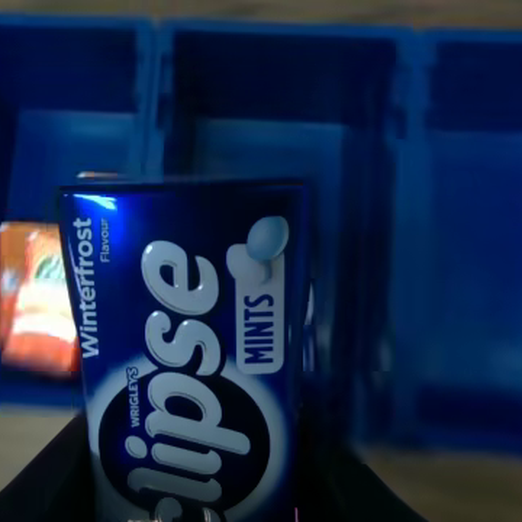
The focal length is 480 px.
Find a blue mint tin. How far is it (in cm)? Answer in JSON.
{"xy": [186, 251], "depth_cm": 6.4}
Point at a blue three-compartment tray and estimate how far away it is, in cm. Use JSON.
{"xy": [476, 142], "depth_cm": 26.4}
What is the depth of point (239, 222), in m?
0.06
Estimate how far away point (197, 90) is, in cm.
24.5
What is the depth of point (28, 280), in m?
0.24
